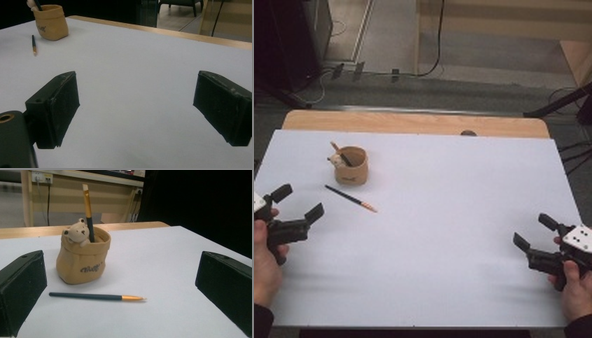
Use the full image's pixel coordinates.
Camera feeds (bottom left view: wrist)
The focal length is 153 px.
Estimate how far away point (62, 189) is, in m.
1.471
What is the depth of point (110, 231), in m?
0.468
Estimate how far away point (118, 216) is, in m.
2.111
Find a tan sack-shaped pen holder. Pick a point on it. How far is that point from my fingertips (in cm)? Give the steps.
Where the fingertips would meet: at (118, 256), depth ≈ 11.2 cm
Tan sack-shaped pen holder: at (82, 257), depth ≈ 22.3 cm
Forward = object depth - fingertip depth = 22.3 - 11.2 = 11.1 cm
Right of the fingertips ≈ -4.2 cm
Down from the fingertips ≈ 0.4 cm
Straight-line distance = √(forward² + right² + down²) = √(11.1² + (-4.2)² + 0.4²) = 11.9 cm
